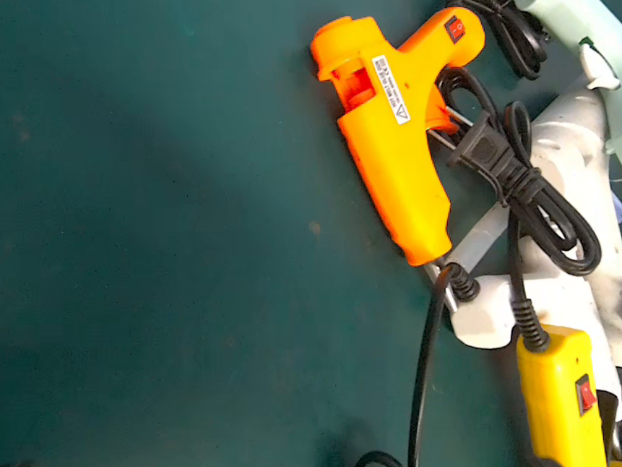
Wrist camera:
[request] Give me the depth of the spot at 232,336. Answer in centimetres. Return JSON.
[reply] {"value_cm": 15.9}
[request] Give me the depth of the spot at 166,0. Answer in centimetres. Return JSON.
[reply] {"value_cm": 15.7}
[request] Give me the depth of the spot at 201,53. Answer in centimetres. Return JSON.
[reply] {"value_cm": 16.3}
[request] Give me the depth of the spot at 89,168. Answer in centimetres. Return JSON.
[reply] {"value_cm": 13.7}
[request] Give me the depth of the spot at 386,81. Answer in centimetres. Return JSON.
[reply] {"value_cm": 18.6}
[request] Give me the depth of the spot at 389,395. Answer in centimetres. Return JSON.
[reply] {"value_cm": 19.5}
